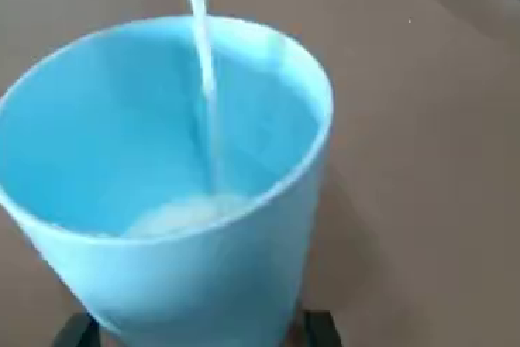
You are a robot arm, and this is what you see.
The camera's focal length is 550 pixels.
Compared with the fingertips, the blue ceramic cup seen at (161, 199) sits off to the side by 0.015 m left.
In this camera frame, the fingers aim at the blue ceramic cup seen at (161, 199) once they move up.
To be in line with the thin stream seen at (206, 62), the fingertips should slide 0.001 m right.
